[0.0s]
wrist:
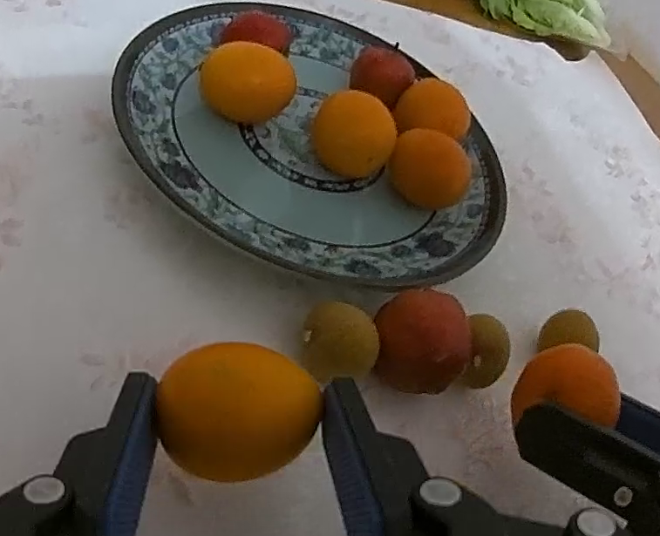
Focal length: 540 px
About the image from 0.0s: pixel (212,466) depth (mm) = 105
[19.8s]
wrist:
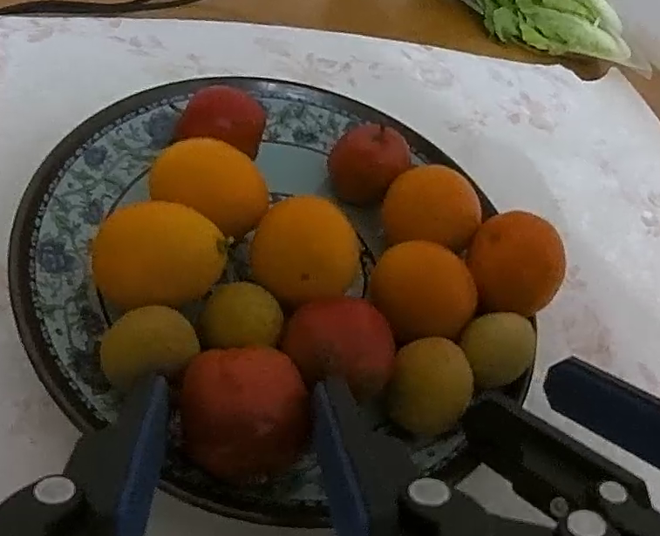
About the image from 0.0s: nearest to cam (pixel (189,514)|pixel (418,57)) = pixel (189,514)
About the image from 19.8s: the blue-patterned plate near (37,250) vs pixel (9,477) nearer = pixel (9,477)
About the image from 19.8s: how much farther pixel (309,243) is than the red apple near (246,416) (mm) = 36
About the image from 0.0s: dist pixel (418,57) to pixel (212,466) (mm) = 293
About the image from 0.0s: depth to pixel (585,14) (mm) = 457
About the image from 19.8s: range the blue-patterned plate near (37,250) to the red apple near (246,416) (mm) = 83
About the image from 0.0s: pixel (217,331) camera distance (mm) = 161
